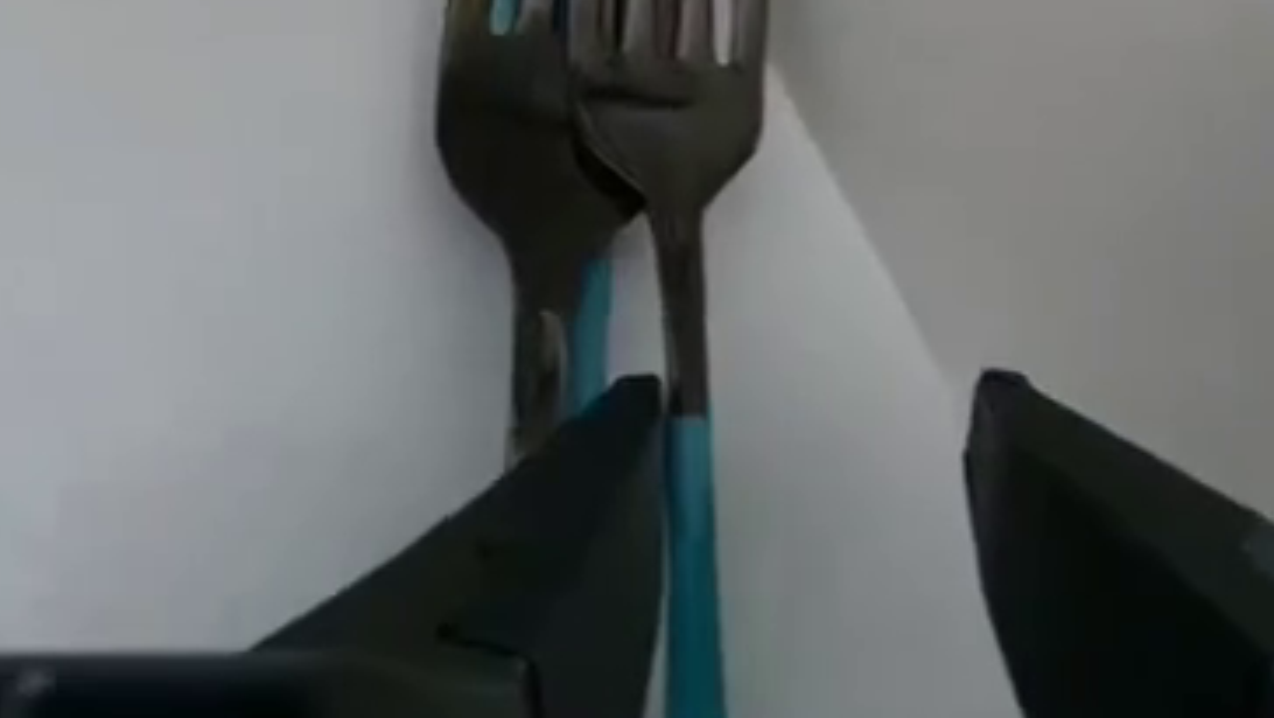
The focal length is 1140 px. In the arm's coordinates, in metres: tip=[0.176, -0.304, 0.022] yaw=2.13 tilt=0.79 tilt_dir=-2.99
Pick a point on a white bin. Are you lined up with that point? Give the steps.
White bin: pixel (68, 288)
Going straight down, the gripper lands at: (738, 452)
Error right in the image ≈ -0.071 m
Error up in the image ≈ 0.011 m
Image right, in the arm's axes = (cos(yaw), sin(yaw)) = (cos(2.13), sin(2.13)) = (-0.531, 0.848)
Image up, in the arm's axes = (-sin(yaw), cos(yaw)) = (-0.848, -0.531)
Move = error right · image right + error up · image up = -0.071 · (-0.531, 0.848) + 0.011 · (-0.848, -0.531) = (0.028, -0.066) m
New position = tip + move = (0.176, -0.304) + (0.028, -0.066) = (0.204, -0.370) m
Length of the move = √(0.028² + (-0.066)²) = 0.072 m
Lined up (within 0.02 m)? 0.072 ≥ 0.02, so no
